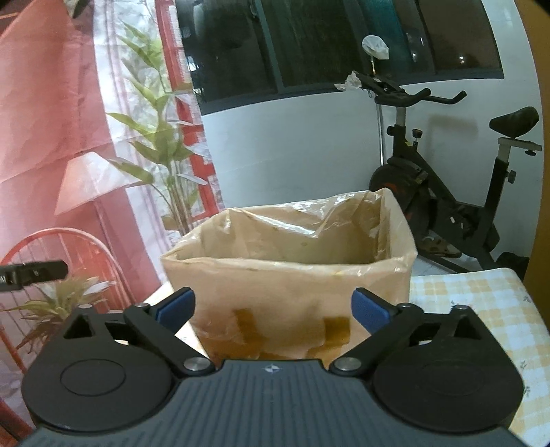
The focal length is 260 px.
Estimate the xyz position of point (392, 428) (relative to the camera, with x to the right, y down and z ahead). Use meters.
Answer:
(0.023, 0.038, 0.033)

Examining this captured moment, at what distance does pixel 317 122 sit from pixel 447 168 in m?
0.785

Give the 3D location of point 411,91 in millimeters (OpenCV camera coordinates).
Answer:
(802, -786, 1167)

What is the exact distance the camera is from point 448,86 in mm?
929

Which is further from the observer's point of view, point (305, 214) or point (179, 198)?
point (179, 198)

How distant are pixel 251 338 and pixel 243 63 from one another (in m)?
1.461

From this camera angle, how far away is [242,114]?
46.36 inches

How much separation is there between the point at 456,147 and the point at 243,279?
4.431 feet

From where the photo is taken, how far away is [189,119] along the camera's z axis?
810 mm

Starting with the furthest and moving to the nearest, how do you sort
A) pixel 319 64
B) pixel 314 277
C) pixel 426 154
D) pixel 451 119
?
pixel 319 64, pixel 426 154, pixel 451 119, pixel 314 277

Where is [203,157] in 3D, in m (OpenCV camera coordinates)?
(-0.247, -0.252, 0.876)

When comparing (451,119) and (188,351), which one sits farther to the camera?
(451,119)

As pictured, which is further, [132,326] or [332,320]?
[332,320]

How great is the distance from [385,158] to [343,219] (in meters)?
1.384

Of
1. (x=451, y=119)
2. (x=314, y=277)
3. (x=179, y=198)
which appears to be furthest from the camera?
(x=451, y=119)

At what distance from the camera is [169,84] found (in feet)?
2.348

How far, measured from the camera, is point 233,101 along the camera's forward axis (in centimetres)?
122.3

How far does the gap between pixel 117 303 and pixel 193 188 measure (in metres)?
0.454

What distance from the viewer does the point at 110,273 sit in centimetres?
57.3

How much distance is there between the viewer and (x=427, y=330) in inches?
2.87

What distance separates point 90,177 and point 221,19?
127.3 centimetres

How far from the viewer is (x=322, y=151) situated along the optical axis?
4.571ft

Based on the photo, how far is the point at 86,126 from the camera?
0.488 meters
